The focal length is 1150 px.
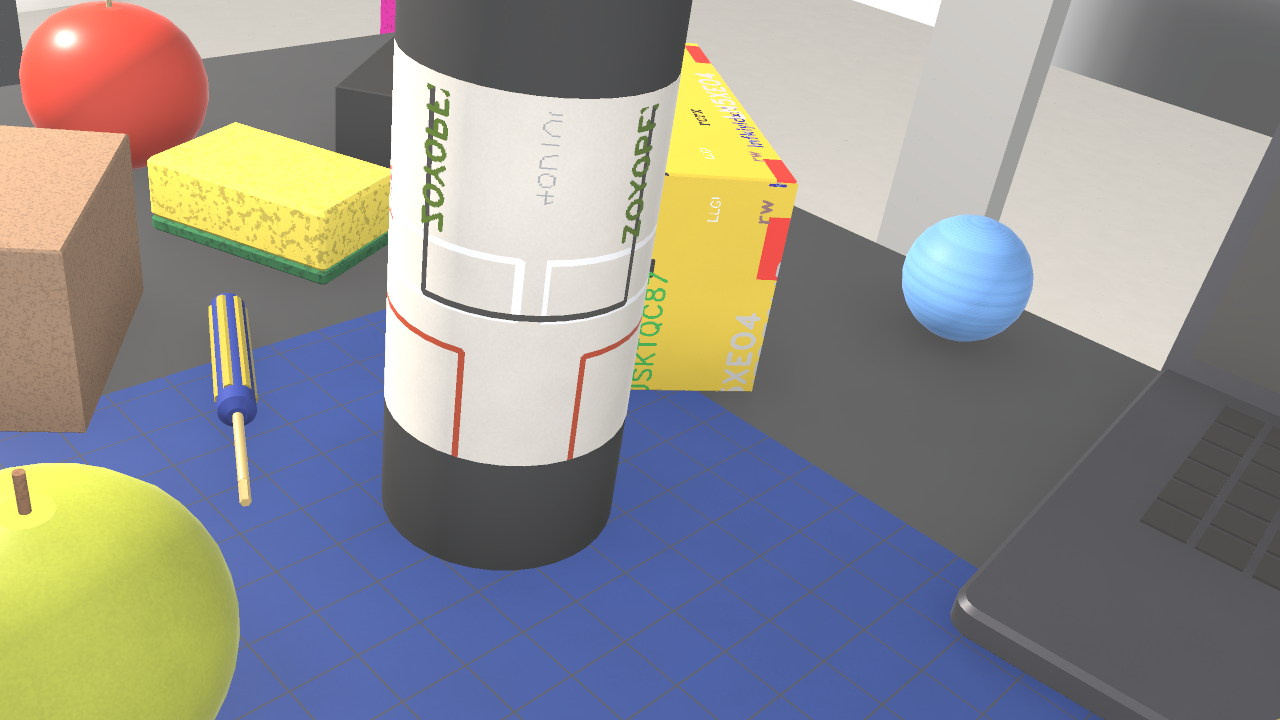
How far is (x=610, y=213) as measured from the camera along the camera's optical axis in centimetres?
29.9

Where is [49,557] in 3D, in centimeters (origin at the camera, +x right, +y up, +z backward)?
(-11.8, -4.0, -23.0)

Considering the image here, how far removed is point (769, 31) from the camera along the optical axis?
4536 mm

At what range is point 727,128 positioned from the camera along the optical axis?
0.451 metres

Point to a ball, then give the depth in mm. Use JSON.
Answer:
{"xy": [967, 278], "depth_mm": 490}

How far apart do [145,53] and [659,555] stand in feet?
1.110

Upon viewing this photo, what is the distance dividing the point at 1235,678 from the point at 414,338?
0.848ft

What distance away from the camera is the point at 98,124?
0.515 metres

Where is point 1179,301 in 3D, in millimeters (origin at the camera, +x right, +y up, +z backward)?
(1342, 146, -2865)

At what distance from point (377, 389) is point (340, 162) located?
0.140 m

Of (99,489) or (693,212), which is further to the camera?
(693,212)

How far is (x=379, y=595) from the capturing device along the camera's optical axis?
0.336 m

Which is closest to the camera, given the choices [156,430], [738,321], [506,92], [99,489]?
[99,489]

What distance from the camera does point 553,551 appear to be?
35.5 centimetres

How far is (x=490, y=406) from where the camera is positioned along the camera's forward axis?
320 mm

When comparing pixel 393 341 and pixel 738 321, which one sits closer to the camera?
pixel 393 341

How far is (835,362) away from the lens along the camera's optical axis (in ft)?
1.619

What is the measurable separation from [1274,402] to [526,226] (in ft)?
1.153
